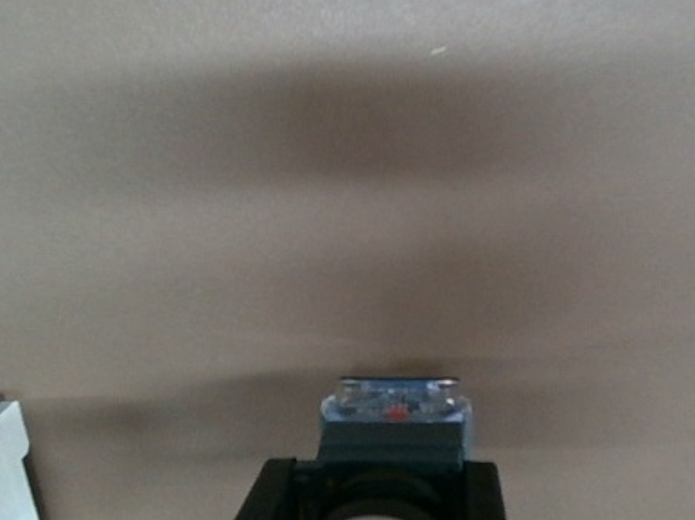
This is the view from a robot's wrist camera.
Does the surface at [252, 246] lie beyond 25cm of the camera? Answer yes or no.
No
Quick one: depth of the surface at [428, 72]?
17.3cm
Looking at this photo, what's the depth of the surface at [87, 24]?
17.9cm
